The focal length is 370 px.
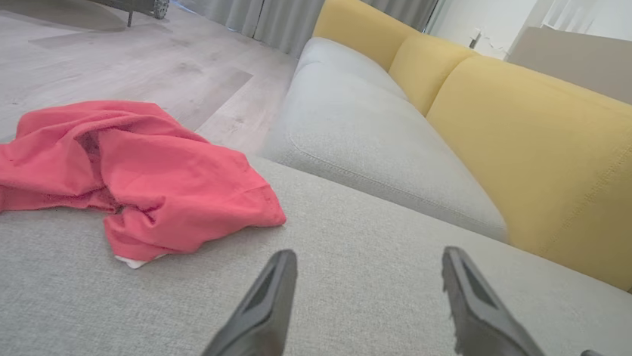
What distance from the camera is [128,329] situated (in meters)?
0.231

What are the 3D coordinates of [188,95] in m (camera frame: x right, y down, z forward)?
(-0.522, -0.338, 1.632)

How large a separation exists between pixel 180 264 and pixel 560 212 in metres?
0.747

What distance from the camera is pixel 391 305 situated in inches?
12.50

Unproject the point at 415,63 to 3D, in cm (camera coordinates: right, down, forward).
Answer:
(54.4, -62.6, 202.0)

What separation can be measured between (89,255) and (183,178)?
88 millimetres

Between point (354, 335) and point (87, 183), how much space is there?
237 mm

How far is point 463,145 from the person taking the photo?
46.49 inches

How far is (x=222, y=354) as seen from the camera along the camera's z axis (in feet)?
0.240

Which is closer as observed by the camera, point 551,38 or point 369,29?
point 551,38

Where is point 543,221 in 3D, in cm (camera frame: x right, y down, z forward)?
(49.3, 9.3, 74.6)

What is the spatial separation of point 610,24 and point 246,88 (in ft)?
5.760

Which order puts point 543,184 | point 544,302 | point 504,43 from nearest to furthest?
point 544,302, point 543,184, point 504,43

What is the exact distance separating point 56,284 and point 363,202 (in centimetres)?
33.4

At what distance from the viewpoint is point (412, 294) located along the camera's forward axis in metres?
0.342

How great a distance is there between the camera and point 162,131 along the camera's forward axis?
0.333 meters

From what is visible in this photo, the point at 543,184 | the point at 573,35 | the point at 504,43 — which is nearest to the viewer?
the point at 543,184

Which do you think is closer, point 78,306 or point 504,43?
point 78,306

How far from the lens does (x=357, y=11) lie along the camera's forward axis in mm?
2530

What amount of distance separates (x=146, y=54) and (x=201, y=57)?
0.370 metres

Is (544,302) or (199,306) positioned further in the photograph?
(544,302)

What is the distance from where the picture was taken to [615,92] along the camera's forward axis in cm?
104.2

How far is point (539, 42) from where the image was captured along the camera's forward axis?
61.10 inches
